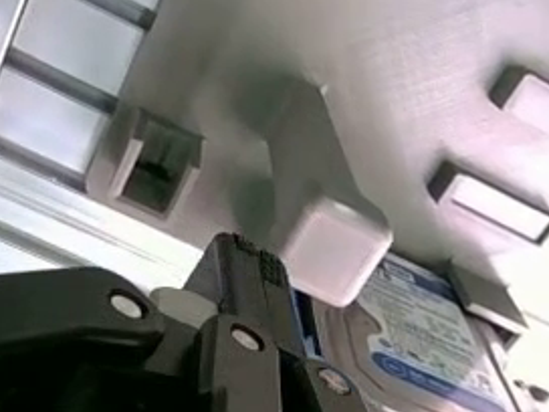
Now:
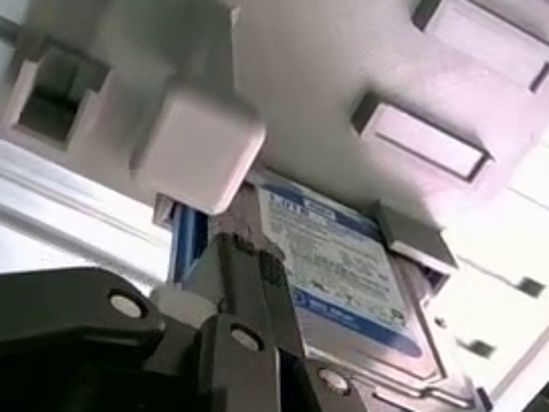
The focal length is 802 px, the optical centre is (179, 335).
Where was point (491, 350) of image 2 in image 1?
[547, 395]
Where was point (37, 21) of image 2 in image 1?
[134, 95]
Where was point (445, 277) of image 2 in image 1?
[516, 336]
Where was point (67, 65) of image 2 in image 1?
[163, 138]
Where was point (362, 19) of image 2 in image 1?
[442, 95]
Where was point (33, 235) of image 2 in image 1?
hidden
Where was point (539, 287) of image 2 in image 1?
out of view
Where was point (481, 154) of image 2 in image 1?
out of view
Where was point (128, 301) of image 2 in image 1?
on the gripper
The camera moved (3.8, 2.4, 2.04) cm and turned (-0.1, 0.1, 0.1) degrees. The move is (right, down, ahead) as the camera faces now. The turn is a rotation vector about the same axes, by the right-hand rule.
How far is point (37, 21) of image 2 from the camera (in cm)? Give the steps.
Match in image 1: (134, 95)
Lens distortion: small
Corrected for the turn = (134, 95) rotated by (0.1, -0.1, -0.1) degrees = (132, 94)
Disparity in x = 132 - 37 = 95 px
Pixels from centre = 132 - 179 = -47 px
Depth = (focal length * move right - pixels from centre * move ahead) / disparity = (802 * 3.8 - (-47) * 2.04) / 95 = (3047.6 - (-95.88)) / 95 = 3143.48 / 95 = 33.1 cm
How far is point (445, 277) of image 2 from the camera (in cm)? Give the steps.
Match in image 1: (516, 336)
Lens distortion: small
Corrected for the turn = (516, 336) rotated by (0.1, -0.1, -0.1) degrees = (514, 334)
Disparity in x = 514 - 445 = 69 px
Pixels from centre = 514 - 179 = 335 px
Depth = (focal length * move right - pixels from centre * move ahead) / disparity = (802 * 3.8 - 335 * 2.04) / 69 = (3047.6 - 683.4) / 69 = 2364.2 / 69 = 34.3 cm
